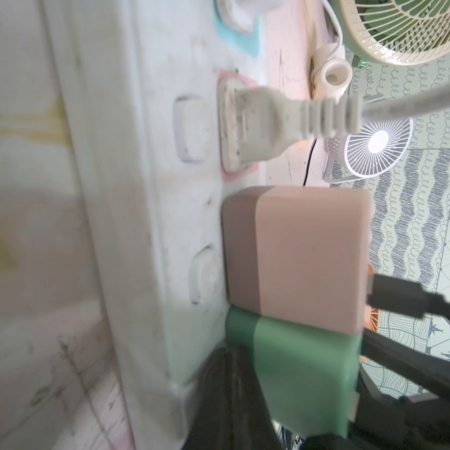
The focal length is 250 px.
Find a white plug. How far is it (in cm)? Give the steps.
Position in the image: (264, 120)
Opposite edges: (219, 125), (360, 120)
Size in pixels = sqrt((360 - 219)^2 + (125 - 120)^2) = 141 px
Physical size: about 4.2 cm
Distance = focal length * physical size / size in pixels = 250 * 4.2 / 141 = 7.4 cm
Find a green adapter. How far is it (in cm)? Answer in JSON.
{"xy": [304, 358], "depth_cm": 8.3}
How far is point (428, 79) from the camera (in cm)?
58.3
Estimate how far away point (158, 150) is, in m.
0.060
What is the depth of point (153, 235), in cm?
6.4
